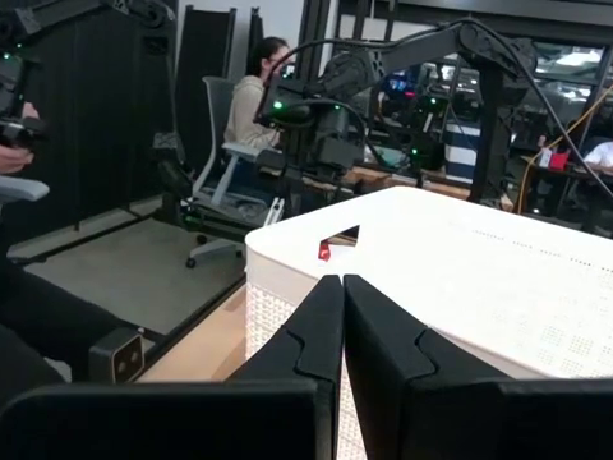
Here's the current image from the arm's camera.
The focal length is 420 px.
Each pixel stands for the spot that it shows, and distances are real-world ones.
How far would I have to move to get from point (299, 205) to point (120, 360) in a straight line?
Approximately 0.302 meters.
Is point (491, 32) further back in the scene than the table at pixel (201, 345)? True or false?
True.
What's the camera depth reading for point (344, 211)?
Approximately 0.381 meters.
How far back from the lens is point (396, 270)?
Approximately 0.433 meters.
